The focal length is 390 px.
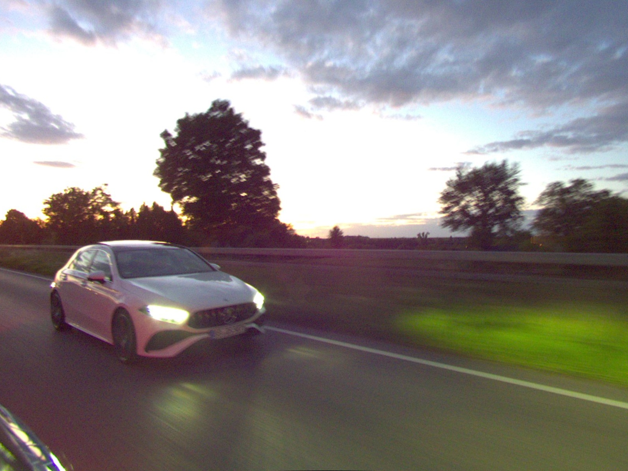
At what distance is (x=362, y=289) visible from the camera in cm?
759

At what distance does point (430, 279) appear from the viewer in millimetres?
7307

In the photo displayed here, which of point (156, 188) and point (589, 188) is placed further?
point (589, 188)

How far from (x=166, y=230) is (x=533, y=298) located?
183 ft

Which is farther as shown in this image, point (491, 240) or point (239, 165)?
point (491, 240)

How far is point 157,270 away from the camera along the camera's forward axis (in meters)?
6.85

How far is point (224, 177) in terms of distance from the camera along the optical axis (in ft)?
116

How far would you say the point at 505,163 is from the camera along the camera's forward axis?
5706cm

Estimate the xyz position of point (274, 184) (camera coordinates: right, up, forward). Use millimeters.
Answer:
(-3499, 4451, 35370)

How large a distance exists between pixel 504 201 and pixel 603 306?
56.7 m

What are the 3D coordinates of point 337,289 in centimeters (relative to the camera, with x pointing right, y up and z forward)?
(47, -105, 777)

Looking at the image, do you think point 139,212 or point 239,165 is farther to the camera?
point 139,212

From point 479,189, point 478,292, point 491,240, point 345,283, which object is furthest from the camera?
point 479,189

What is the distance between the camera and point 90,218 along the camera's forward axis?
194ft

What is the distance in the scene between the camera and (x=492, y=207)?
181 ft

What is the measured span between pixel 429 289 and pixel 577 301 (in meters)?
2.28

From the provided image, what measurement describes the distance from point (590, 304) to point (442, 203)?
6013cm

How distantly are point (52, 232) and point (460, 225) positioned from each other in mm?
67657

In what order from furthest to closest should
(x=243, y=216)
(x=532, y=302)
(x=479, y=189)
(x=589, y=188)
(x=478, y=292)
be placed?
(x=589, y=188) → (x=479, y=189) → (x=243, y=216) → (x=478, y=292) → (x=532, y=302)

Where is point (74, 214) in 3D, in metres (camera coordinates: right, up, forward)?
(-35.58, 2.96, 59.78)

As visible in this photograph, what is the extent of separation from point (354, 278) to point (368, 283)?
1.37ft

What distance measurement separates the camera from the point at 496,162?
188 feet

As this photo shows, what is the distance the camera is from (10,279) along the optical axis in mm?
16123
